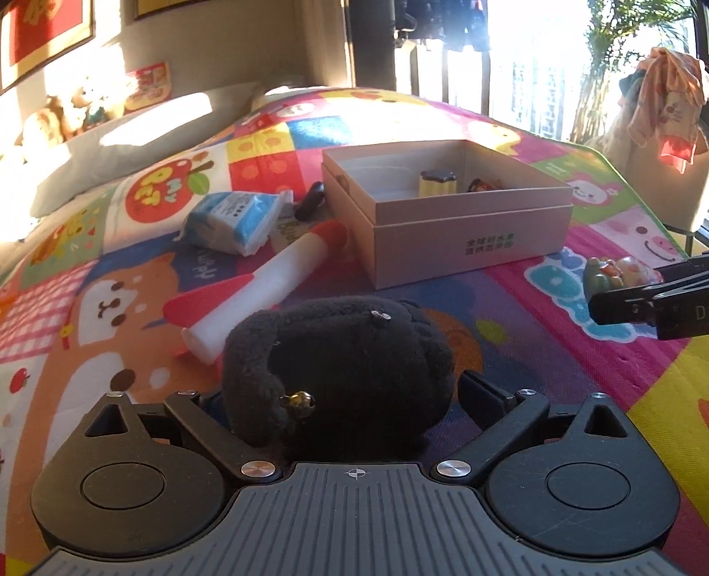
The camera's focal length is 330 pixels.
The surface at (262, 226) closer than 600 mm to the lens? True or false?
=> true
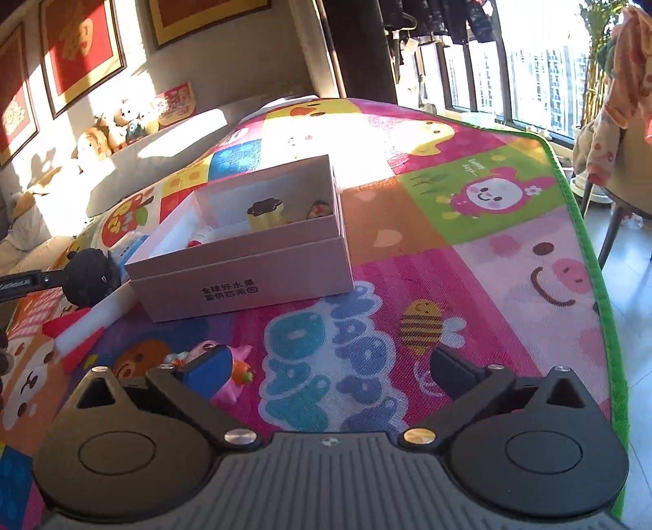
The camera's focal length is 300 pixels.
The surface at (469, 330) closer than 400 mm to the lens? True or false?
=> true
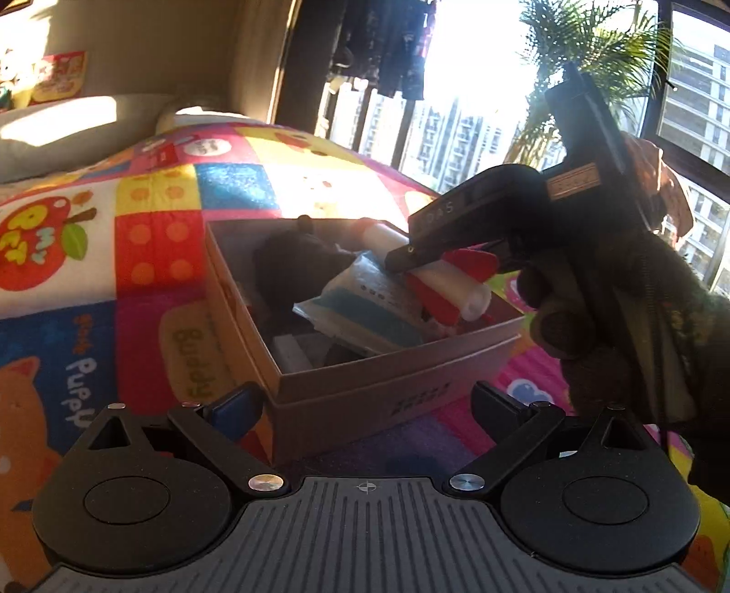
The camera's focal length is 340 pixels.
The surface at (315, 55) closer than 2000 mm to the lens? True or false?
=> true
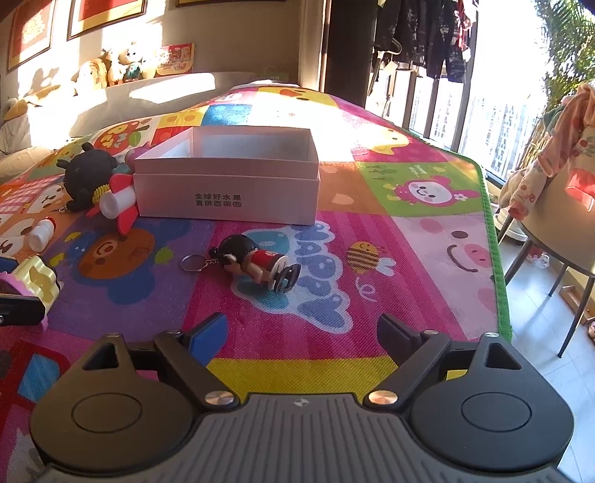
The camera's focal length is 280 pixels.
The surface at (421, 106) closer than 4100 mm to the lens? True or false?
=> true
